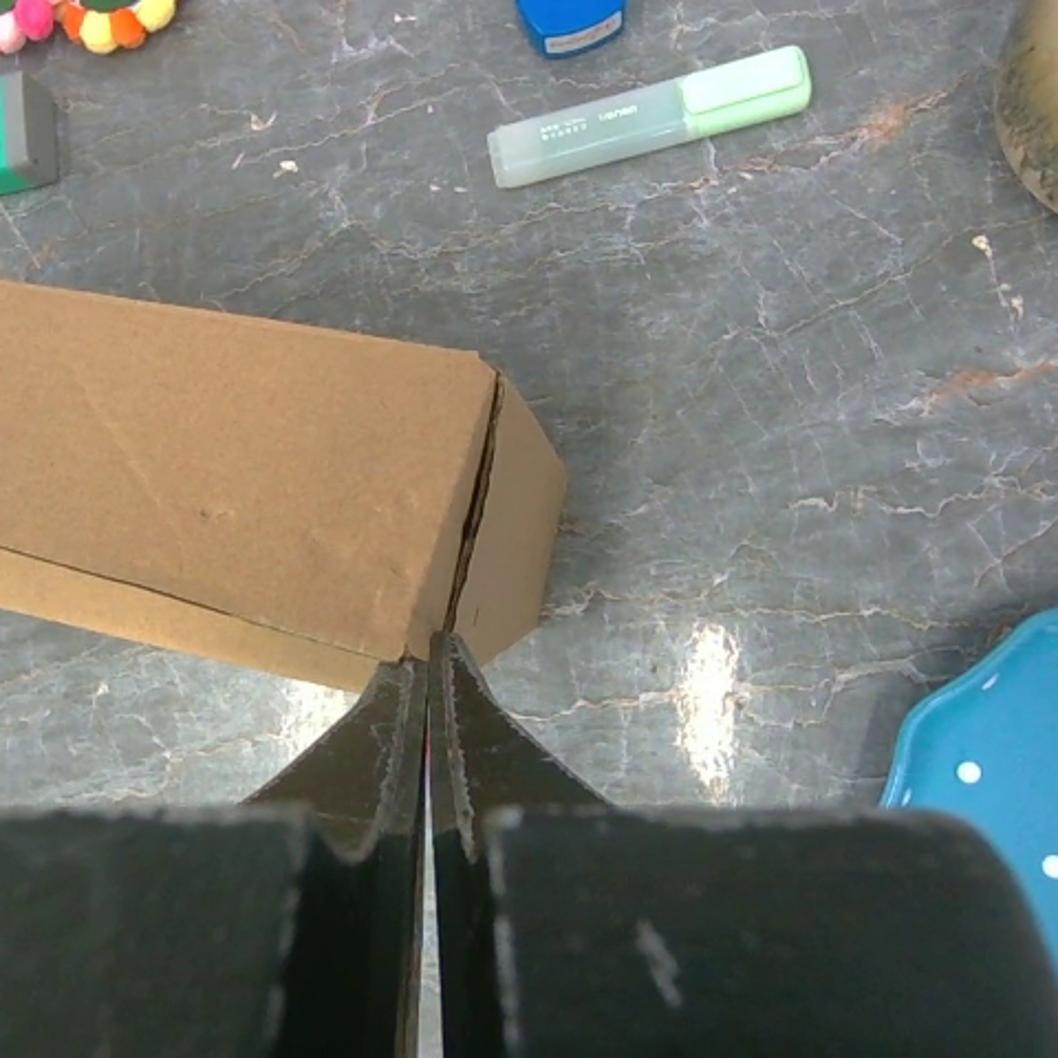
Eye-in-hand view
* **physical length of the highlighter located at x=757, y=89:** 11.5 centimetres
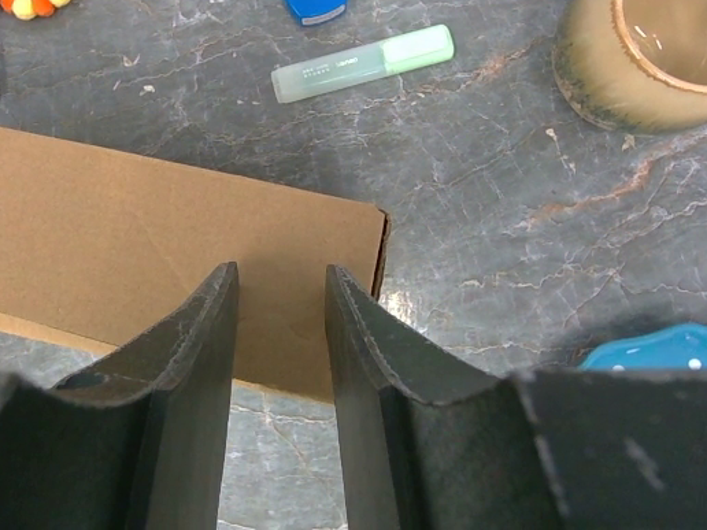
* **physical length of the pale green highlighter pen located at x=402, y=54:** 11.6 centimetres
